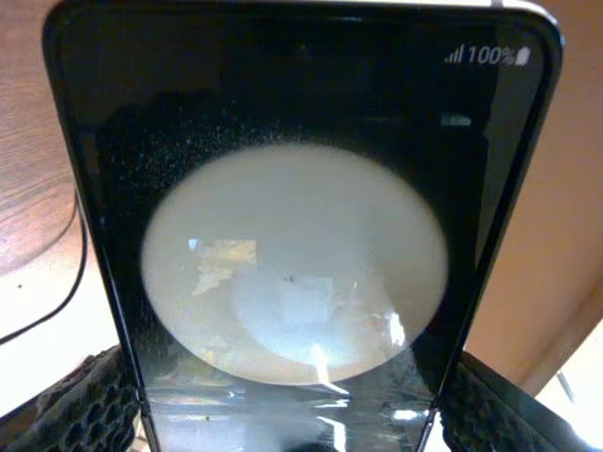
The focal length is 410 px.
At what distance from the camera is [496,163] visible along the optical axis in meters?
0.065

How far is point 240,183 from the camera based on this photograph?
68 mm

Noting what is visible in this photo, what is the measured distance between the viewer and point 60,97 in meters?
0.061

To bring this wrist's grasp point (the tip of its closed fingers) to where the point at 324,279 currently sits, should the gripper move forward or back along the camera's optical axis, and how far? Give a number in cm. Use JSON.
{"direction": "back", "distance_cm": 1.9}

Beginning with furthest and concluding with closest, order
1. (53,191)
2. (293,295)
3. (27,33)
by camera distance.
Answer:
(53,191) → (27,33) → (293,295)

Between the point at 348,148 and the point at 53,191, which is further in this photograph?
the point at 53,191

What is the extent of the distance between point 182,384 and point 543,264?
31.95 inches

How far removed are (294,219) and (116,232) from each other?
0.032 metres

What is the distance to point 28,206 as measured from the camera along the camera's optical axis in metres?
0.318

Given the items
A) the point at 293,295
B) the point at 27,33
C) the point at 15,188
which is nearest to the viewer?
the point at 293,295

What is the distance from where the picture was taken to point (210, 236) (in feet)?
0.236

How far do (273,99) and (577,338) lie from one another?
90.5 centimetres

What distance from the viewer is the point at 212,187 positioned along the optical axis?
0.222ft

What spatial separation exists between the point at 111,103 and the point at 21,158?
291 mm

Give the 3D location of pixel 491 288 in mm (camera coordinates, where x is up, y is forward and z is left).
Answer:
(-119, 784, -365)

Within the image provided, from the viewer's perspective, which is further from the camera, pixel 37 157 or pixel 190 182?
pixel 37 157

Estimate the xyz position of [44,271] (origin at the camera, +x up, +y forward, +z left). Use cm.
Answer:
(-4.3, 37.9, 24.2)

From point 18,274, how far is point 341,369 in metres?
0.353

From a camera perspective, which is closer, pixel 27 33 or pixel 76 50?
pixel 76 50

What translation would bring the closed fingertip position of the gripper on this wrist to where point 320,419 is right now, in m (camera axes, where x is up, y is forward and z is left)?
(-0.012, 0.001, -0.007)

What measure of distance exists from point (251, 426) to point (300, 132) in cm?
7.2

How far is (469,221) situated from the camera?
7.1 cm

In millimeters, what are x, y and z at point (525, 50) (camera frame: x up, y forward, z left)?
(24, 57, -31)

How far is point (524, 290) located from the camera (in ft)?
2.541

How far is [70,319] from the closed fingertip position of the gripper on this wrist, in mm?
468

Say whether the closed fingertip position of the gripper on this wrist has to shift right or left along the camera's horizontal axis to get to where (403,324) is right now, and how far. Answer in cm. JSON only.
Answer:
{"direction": "right", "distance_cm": 2.2}

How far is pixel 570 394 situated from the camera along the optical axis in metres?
2.383
